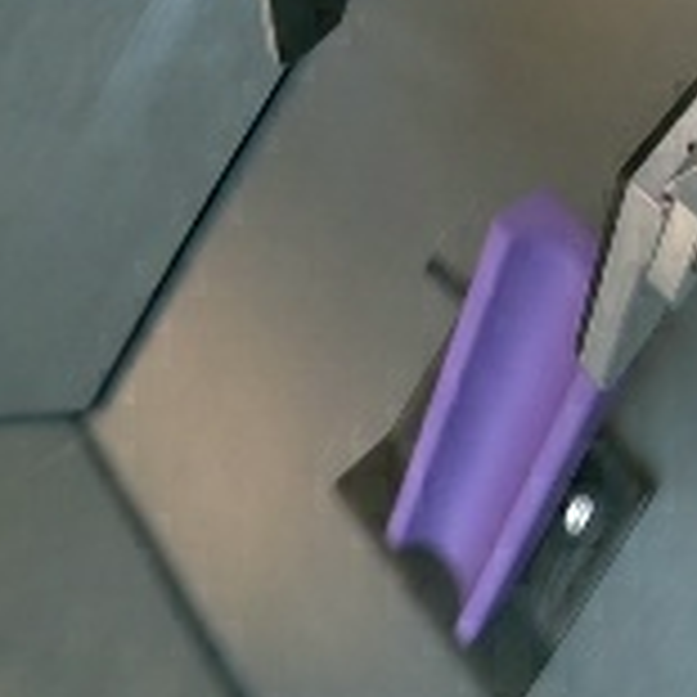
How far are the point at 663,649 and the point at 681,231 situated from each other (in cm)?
27.0

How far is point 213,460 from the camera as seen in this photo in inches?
17.61

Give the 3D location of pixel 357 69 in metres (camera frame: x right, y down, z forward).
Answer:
(0.006, -0.128, 0.425)

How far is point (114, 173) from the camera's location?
1.468 feet

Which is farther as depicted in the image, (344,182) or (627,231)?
(344,182)

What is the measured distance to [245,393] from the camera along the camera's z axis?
1.448 ft

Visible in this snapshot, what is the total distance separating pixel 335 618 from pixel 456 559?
0.09m

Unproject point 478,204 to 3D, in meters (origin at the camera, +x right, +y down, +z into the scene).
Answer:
(0.073, -0.060, 0.384)

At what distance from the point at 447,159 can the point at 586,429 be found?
173 millimetres

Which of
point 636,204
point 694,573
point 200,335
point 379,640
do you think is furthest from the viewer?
point 200,335

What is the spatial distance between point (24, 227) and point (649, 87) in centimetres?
37.5

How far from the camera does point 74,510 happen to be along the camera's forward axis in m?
0.47

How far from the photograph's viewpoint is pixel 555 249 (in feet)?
0.83

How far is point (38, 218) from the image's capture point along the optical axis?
451mm

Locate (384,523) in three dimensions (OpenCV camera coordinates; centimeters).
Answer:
(1.9, 6.6, 36.0)

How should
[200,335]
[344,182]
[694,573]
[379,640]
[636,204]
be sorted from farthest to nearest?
[200,335]
[344,182]
[379,640]
[694,573]
[636,204]

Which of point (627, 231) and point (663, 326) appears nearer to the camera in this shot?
point (627, 231)

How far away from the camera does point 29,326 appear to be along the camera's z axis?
1.539 ft

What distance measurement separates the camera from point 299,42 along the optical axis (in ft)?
0.52

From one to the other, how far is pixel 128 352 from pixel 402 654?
0.779ft

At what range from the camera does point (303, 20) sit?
15.8 centimetres

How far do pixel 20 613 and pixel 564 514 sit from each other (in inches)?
12.34

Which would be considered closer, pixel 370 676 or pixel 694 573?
pixel 694 573
